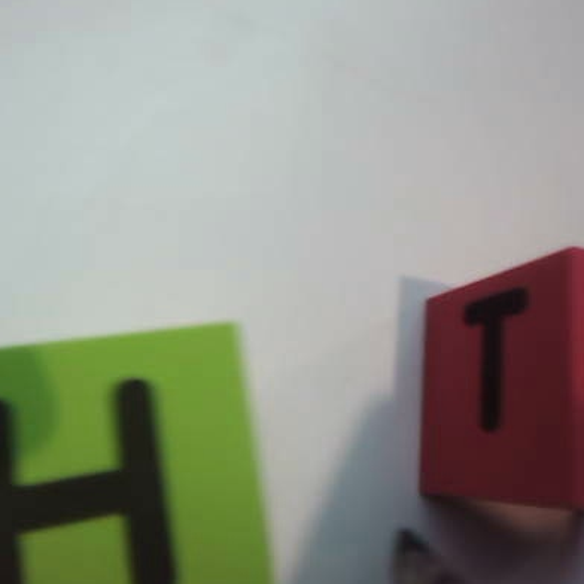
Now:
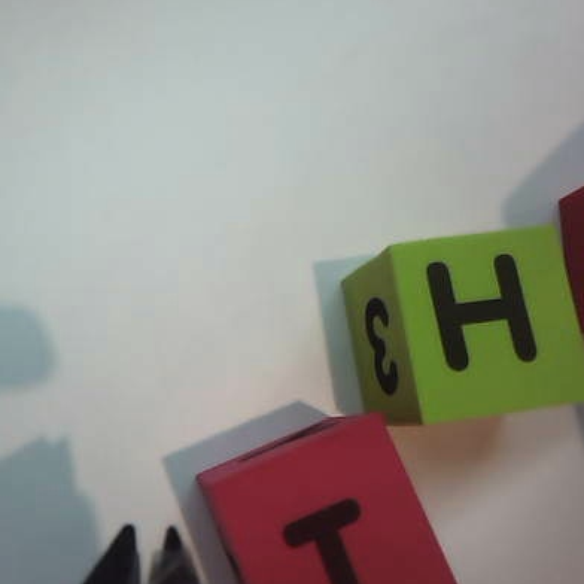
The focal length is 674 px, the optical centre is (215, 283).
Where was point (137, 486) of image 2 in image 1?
out of view
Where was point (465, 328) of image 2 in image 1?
[29, 535]
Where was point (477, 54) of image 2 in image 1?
[154, 21]
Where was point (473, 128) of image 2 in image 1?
[149, 133]
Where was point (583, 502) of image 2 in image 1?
out of view
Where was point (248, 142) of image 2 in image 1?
out of view
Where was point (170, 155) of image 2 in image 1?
out of view
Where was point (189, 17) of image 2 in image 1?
out of view
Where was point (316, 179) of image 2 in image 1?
out of view
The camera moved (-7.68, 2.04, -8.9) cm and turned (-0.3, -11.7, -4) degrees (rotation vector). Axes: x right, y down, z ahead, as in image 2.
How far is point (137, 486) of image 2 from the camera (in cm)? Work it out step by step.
Same point in image 1: out of view, so can't triangulate
Depth by eye ≈ 21.7 cm
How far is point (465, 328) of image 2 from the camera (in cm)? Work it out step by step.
Same point in image 1: (29, 535)
Lens distortion: small
With the camera's turn undone = (29, 535) rotated by (0.3, 11.7, 4) degrees = (155, 514)
Shift in x = 155 - 465 = -310 px
Pixels from centre = 155 - 215 = -60 px
Depth = (focal length * move right - pixels from centre * move ahead) / shift = (674 * (-7.68) - (-60) * (-8.9)) / (-310) = (-5176.32 - 534) / (-310) = -5710.32 / (-310) = 18.4 cm
